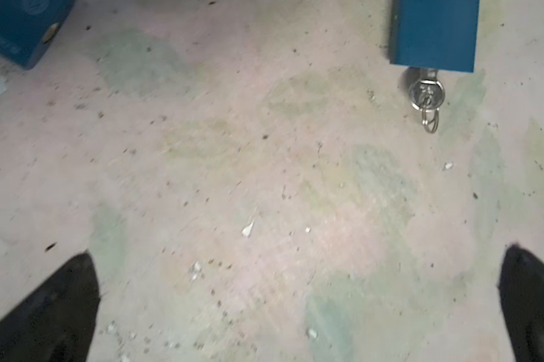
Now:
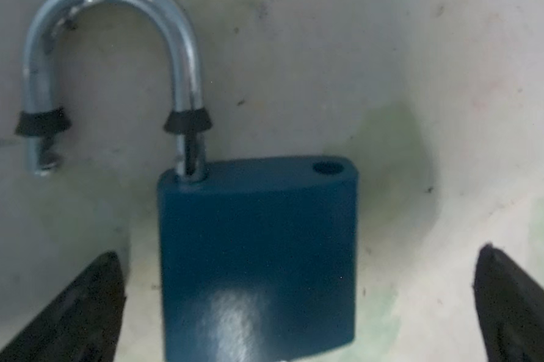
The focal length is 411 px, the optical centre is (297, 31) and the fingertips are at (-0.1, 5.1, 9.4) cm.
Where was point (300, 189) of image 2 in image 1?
out of view
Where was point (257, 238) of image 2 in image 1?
[439, 10]
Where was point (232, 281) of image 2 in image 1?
[428, 27]
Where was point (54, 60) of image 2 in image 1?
out of view
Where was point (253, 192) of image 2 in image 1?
out of view
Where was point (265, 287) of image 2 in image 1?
[441, 32]
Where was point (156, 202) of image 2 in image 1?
[391, 1]
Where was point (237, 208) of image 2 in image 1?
out of view
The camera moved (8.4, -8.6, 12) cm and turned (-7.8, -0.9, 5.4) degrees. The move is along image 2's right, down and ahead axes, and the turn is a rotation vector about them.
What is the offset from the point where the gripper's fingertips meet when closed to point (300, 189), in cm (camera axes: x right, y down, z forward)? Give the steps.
In image 1: out of view, so can't triangulate
Depth: about 9.1 cm
Right of the camera: about 0.1 cm
Down from the camera: about 3.3 cm
From the fingertips = (right, down, depth) - fingertips = (0.1, 3.3, 9.1) - (-0.1, 5.1, 9.4) = (0.2, -1.8, -0.3) cm
Between the fingers? maybe
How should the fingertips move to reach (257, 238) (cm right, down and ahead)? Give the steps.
In image 1: (439, 10)
Lens distortion: small
Without the rotation = (439, 10) rotated by (7.8, 0.9, -5.4) degrees = (444, -61)
Shift in y = -61 - 238 = -299 px
Pixels from centre = -61 - 31 = -92 px
Depth = (focal length * move down - pixels from centre * move ahead) / shift = (411 * (-8.6) - (-92) * 12) / (-299) = (-3534.6 - (-1104)) / (-299) = -2430.6 / (-299) = 8.1 cm
Right of the camera: about -0.8 cm
Down from the camera: about 3.8 cm
From the fingertips = (right, down, depth) - fingertips = (-0.8, 3.8, 8.1) - (-0.1, 5.1, 9.4) = (-0.7, -1.3, -1.3) cm
Between the fingers? maybe
